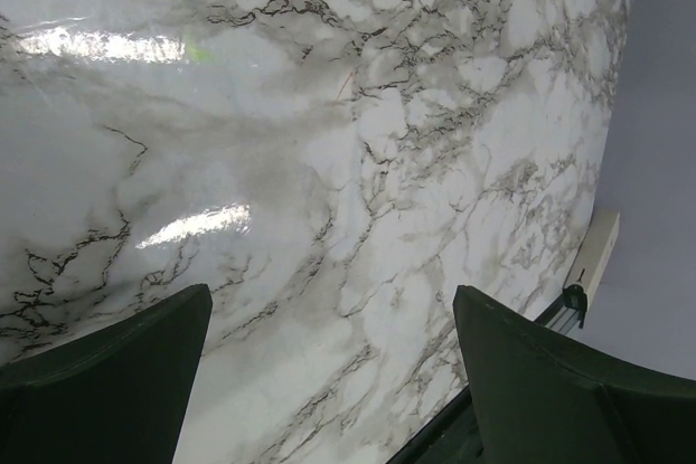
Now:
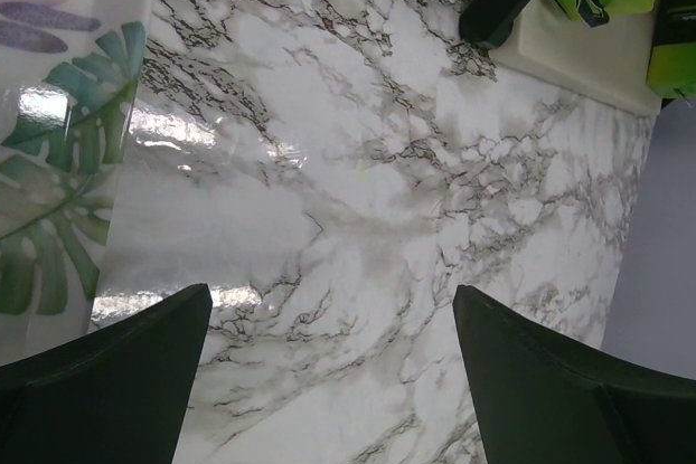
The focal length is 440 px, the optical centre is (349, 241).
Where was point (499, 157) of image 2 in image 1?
[435, 0]
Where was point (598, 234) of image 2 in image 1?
[581, 90]
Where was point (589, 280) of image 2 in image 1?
[573, 146]
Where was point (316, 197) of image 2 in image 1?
[114, 98]
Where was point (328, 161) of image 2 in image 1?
[119, 34]
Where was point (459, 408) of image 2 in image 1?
[428, 322]
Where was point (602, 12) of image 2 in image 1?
out of view
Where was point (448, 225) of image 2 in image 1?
[370, 108]
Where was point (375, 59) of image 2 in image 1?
out of view
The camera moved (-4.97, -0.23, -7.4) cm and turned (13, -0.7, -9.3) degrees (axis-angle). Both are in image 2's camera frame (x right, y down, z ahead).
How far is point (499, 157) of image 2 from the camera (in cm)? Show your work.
In image 1: (435, 0)
Lens distortion: small
With the camera's turn undone = (435, 0) rotated by (-13, 0.7, 9.3) degrees = (460, 132)
Shift in x = 460 - 499 = -39 px
Pixels from centre = 460 - 349 = 111 px
Depth = (focal length * move right - pixels from centre * move ahead) / shift = (440 * (-4.97) - 111 * (-7.4)) / (-39) = (-2186.8 - (-821.4)) / (-39) = -1365.4 / (-39) = 35.0 cm
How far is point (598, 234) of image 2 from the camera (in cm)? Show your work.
In image 1: (581, 90)
Lens distortion: small
With the camera's turn undone = (581, 90) rotated by (-13, 0.7, 9.3) degrees = (591, 232)
Shift in x = 591 - 598 = -7 px, too small to triangulate
Estimated depth: about 59.7 cm
